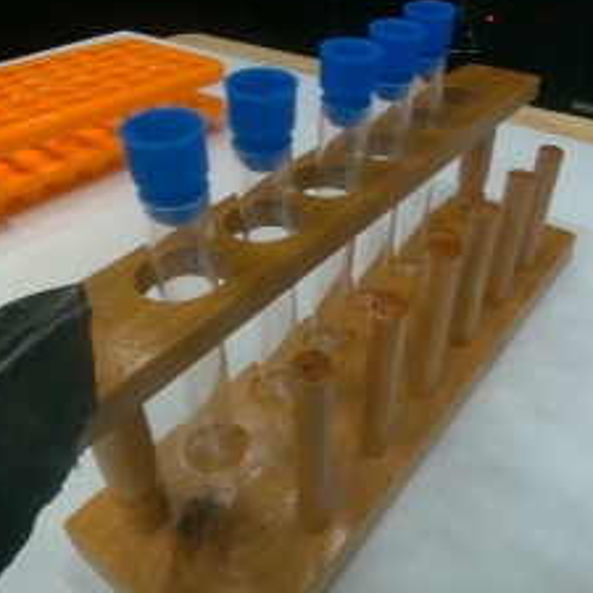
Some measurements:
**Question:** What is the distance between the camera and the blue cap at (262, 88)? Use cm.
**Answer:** ~13.0 cm

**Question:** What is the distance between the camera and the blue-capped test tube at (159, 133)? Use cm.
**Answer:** ~11.5 cm

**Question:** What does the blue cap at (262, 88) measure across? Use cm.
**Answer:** ~1.4 cm

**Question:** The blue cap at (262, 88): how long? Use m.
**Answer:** ~0.023 m

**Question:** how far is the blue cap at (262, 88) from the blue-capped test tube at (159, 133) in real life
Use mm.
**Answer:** ~28 mm

